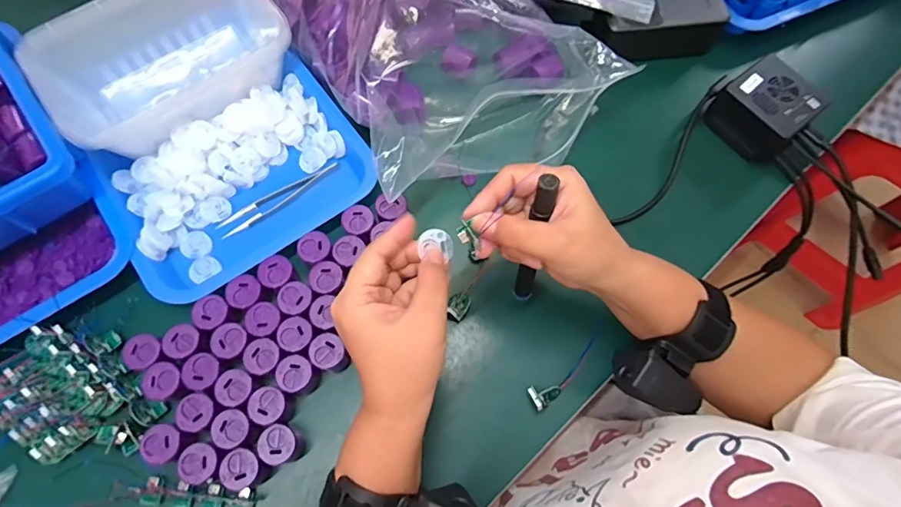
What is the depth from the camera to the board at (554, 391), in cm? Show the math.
Edge pixels: (527, 395), (600, 328)
True span parallel to the image plane ≈ 8.3 cm
Span in pixels = √((600 − 527)² + (395 − 328)²) = 99 px
Focal length ≈ 480 px
Distance from the camera = focal length × true span / span in pixels = 480 × 8.3 / 99 = 40.2 cm
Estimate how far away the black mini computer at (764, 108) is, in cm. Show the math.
Edge pixels: (797, 73), (726, 144)
True span parallel to the image plane ≈ 10.1 cm
Span in pixels = √((797 − 726)² + (144 − 73)²) = 100 px
Distance from the camera = focal length × true span / span in pixels = 480 × 10.1 / 100 = 48.5 cm
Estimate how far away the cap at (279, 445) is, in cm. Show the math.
Edge pixels: (255, 445), (304, 445)
True span parallel to the image plane ≈ 3.7 cm
Span in pixels = 304 − 255 = 49 px
Distance from the camera = focal length × true span / span in pixels = 480 × 3.7 / 49 = 36.2 cm
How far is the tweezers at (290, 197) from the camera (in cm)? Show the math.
Edge pixels: (226, 234), (337, 166)
True span parallel to the image plane ≈ 12.3 cm
Span in pixels = √((337 − 226)² + (234 − 166)²) = 130 px
Distance from the camera = focal length × true span / span in pixels = 480 × 12.3 / 130 = 45.4 cm
